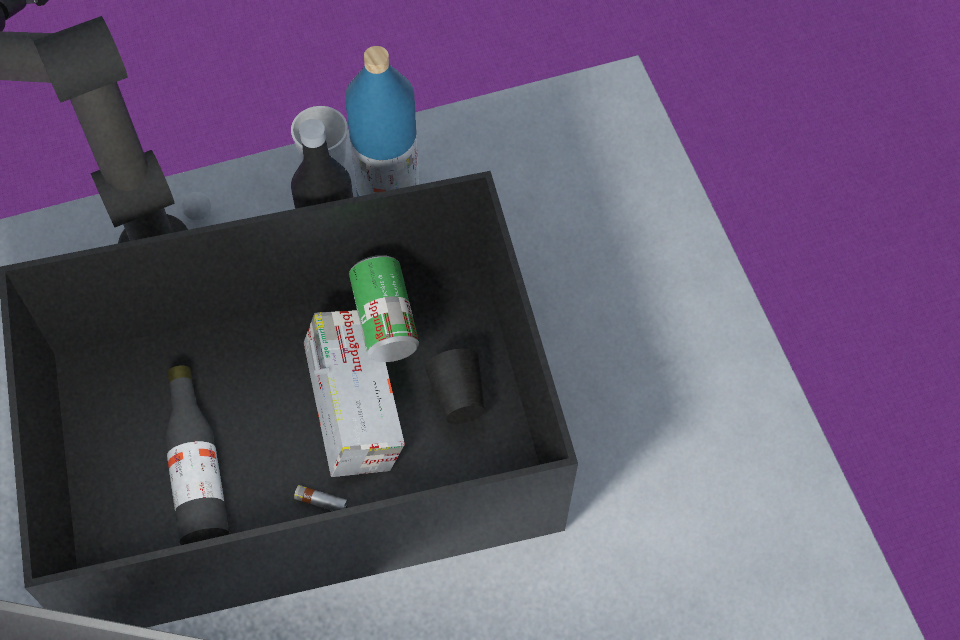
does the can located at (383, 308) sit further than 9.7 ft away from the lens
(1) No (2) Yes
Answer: (1)
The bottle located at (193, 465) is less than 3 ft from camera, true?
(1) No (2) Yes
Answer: (1)
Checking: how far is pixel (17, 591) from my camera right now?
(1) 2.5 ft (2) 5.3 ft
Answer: (2)
